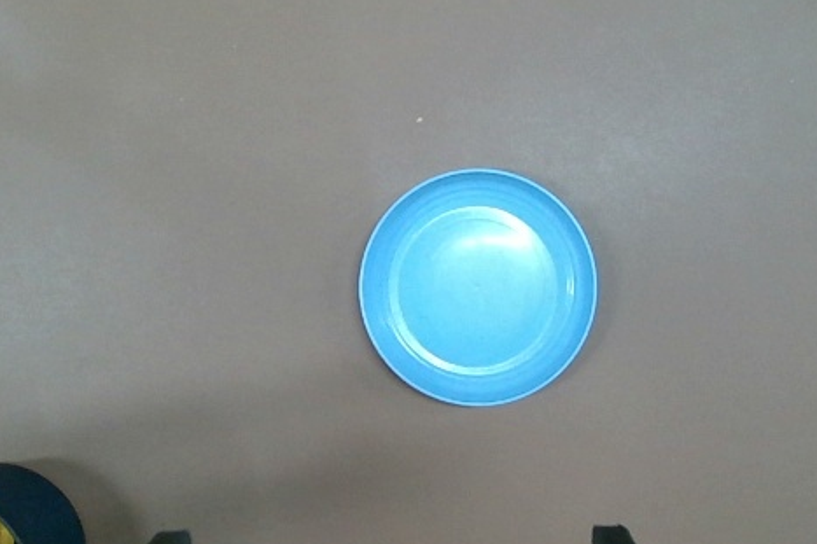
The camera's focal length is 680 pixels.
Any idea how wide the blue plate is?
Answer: ~7.8 inches
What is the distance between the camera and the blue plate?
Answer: ~22.9 inches
